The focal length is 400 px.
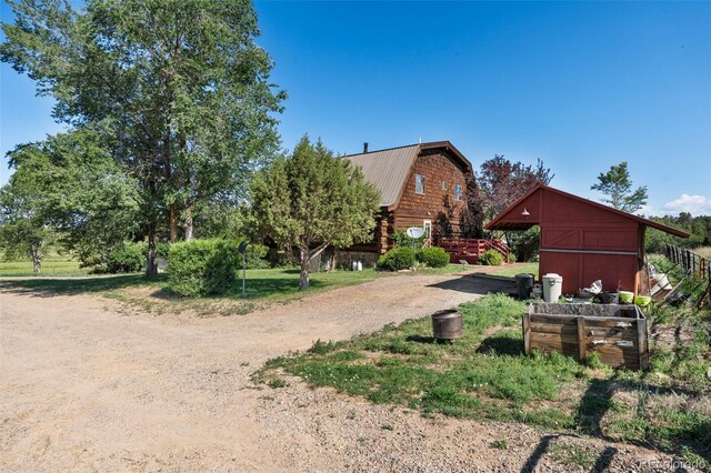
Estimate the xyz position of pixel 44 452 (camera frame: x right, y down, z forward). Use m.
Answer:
(-3.44, 2.40, 4.46)

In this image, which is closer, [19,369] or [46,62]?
[19,369]

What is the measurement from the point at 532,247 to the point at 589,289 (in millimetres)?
14695

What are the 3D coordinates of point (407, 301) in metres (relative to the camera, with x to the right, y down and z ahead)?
(1.64, 2.06, 12.75)

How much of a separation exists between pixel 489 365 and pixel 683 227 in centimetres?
4613

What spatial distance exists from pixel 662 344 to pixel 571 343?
7.63 ft

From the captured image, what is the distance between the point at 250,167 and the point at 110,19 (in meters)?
8.07

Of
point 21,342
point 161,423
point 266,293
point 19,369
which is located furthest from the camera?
point 266,293

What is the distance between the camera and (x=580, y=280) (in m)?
13.3

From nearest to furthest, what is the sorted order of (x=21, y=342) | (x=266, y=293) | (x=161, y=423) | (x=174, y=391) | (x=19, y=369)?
(x=161, y=423)
(x=174, y=391)
(x=19, y=369)
(x=21, y=342)
(x=266, y=293)

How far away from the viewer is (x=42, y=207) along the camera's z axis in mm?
16812

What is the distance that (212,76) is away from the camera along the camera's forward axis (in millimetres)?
17953

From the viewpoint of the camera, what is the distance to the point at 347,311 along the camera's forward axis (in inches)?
464

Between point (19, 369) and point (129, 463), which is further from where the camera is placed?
point (19, 369)

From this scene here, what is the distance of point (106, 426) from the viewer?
500cm

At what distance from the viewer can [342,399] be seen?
561 cm

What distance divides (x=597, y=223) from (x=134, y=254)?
29.1 meters

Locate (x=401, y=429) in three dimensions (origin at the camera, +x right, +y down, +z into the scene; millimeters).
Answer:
(535, 2236, 4660)

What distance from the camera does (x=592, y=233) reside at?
1301 centimetres

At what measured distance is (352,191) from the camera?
14.7 m

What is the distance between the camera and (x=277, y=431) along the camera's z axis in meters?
4.79

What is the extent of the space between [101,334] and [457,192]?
78.9ft
